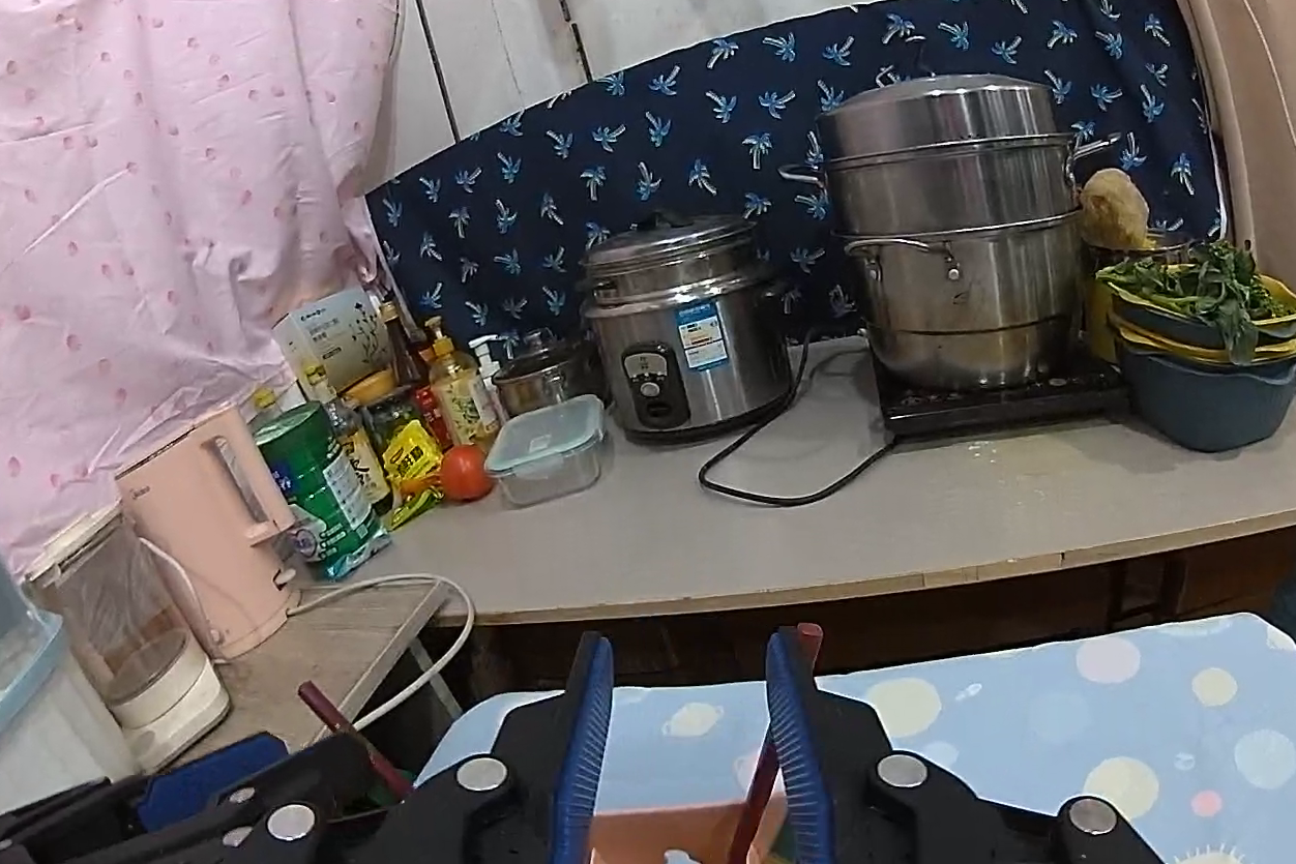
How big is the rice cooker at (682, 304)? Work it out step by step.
True size ≈ 26.4 cm
Edges: (660, 225), (719, 430)
Apparent size = √((719 − 660)² + (430 − 225)²) = 213 px
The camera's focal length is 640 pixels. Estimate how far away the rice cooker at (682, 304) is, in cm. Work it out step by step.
Depth = focal length × true size ÷ apparent size = 640 × 26.4 ÷ 213 = 79.3 cm
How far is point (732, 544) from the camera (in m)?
0.581
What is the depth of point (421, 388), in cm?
97.7
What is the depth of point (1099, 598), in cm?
58.0
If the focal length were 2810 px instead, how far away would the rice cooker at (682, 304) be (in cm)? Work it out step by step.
Depth = focal length × true size ÷ apparent size = 2810 × 26.4 ÷ 213 = 348.3 cm
